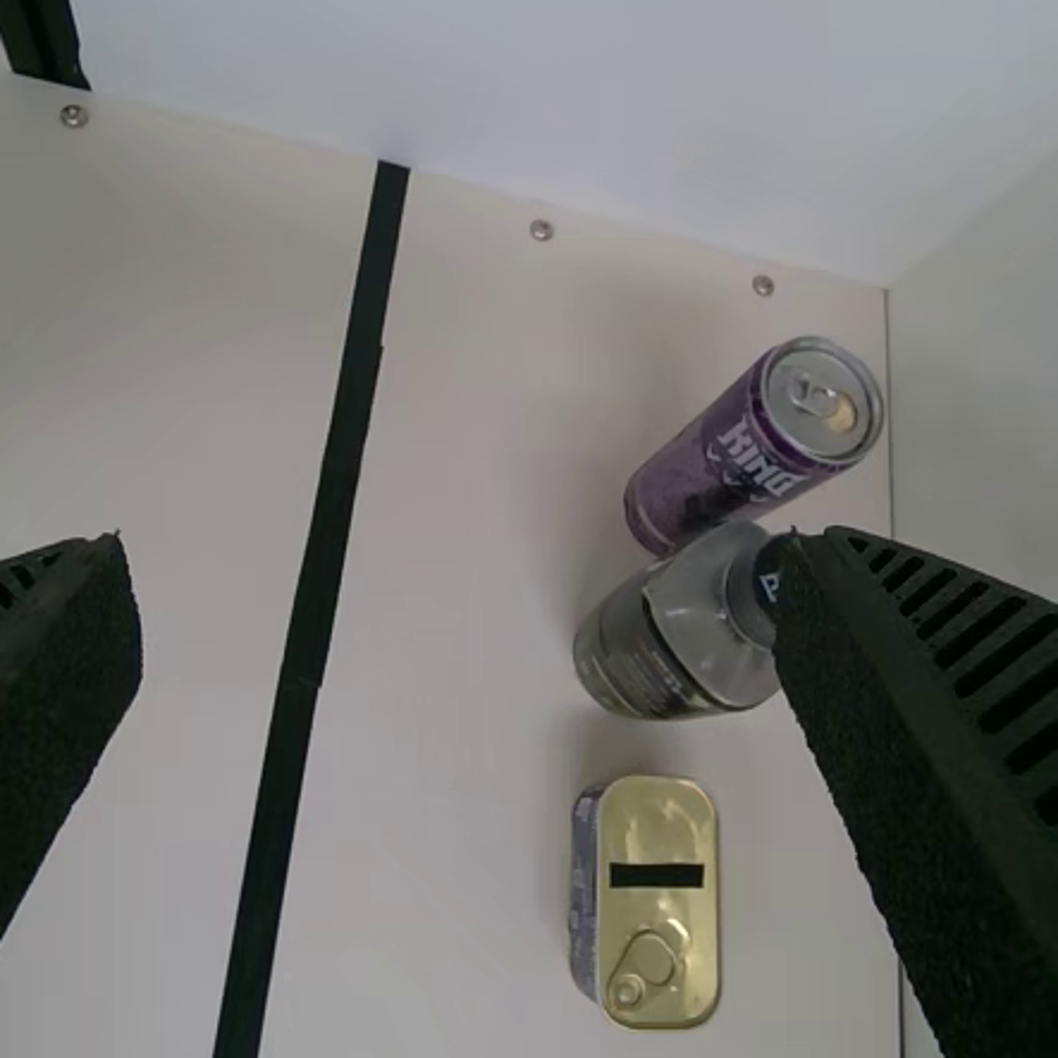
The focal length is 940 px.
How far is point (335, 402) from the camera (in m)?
0.478
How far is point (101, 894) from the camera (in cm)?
38.6
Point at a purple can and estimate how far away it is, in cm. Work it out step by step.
Location: (801, 416)
Opposite edges: (721, 396), (779, 503)
Apparent size = √((779 − 721)² + (503 − 396)²) = 122 px
Real size ≈ 5.1 cm
Distance = focal length × real size ÷ apparent size = 940 × 5.1 ÷ 122 = 39.3 cm
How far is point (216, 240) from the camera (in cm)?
48.9
